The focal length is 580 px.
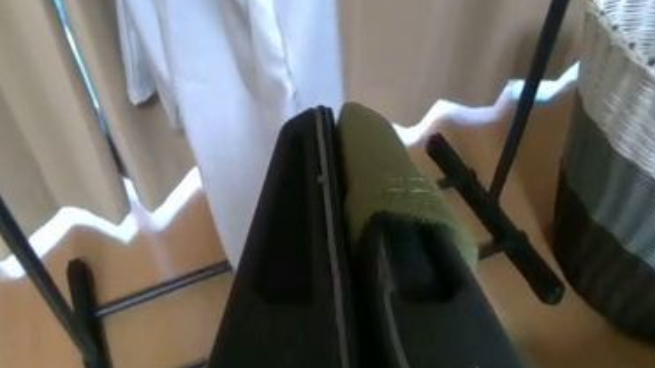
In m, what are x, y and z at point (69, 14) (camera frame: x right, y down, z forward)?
(-0.344, -0.225, 0.729)

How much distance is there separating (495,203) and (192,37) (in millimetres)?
764

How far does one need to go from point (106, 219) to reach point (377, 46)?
60.3 cm

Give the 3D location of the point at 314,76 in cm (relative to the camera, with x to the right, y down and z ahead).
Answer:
(-0.9, -6.7, 35.4)

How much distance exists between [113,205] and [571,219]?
2.594ft

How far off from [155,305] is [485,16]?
80.3 cm

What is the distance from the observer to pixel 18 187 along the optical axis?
975 mm

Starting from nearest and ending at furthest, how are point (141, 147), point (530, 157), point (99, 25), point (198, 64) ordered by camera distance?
point (198, 64)
point (99, 25)
point (141, 147)
point (530, 157)

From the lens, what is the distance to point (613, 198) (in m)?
0.839

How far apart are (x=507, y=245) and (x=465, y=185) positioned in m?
0.148

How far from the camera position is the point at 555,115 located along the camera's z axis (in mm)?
1270

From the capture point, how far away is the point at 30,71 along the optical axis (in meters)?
0.799

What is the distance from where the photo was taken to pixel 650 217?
0.797 metres

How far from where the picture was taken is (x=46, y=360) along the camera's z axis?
3.056 ft

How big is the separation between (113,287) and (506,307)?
686 mm

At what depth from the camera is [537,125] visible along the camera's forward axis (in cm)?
125.7

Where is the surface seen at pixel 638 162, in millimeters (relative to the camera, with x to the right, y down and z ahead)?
(401, -29, 770)

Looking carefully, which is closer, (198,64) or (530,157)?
(198,64)

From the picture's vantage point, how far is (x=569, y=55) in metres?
1.236

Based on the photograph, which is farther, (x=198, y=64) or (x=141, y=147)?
(x=141, y=147)

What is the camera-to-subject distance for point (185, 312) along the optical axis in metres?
0.986

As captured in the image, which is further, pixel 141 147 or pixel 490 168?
pixel 490 168

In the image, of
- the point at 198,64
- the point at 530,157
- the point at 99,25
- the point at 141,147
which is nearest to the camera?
the point at 198,64
